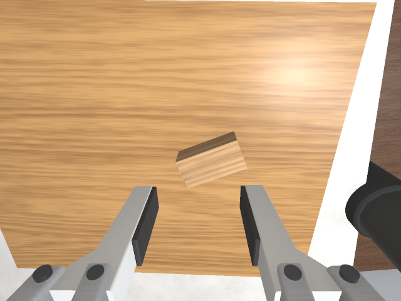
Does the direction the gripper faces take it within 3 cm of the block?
No

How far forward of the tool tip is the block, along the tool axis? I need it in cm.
14

